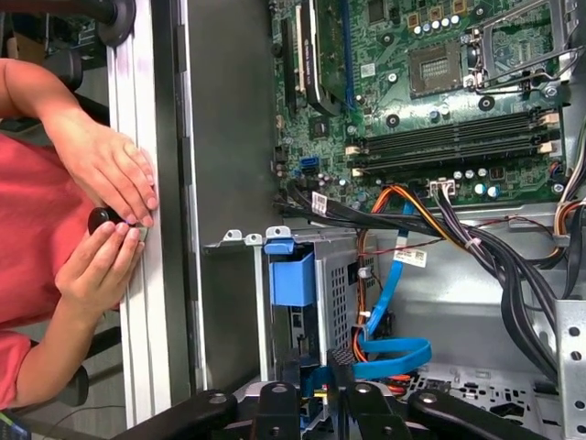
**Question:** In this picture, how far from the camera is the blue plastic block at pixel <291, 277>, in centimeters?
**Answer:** 21.8 centimeters

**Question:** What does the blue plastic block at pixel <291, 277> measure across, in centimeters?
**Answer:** 2.7 centimeters

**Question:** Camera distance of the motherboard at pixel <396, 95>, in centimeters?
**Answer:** 32.7 centimeters

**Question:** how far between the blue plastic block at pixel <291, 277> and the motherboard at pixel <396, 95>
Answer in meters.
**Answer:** 0.207 meters

